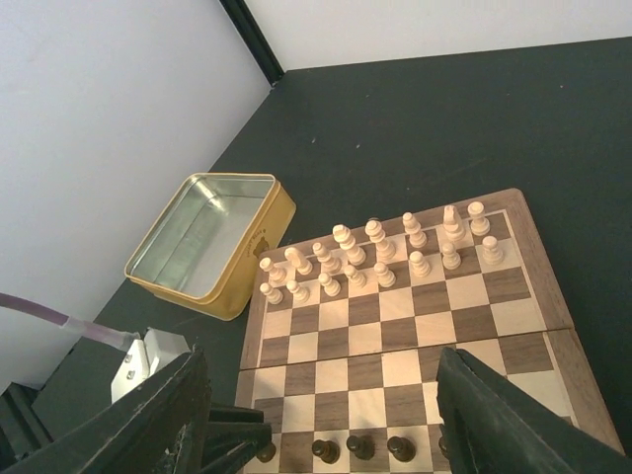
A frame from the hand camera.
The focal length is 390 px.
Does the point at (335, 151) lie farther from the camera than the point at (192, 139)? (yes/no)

No.

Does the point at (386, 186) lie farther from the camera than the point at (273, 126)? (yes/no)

No.

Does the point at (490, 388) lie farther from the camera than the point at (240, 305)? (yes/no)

No.

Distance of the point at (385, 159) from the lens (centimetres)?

The depth is 50.2 centimetres.

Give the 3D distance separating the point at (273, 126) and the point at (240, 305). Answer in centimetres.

Approximately 35.6 centimetres.

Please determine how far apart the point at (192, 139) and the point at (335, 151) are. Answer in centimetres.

Looks like 31.4 centimetres.

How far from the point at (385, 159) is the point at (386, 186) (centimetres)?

About 4.9 centimetres.

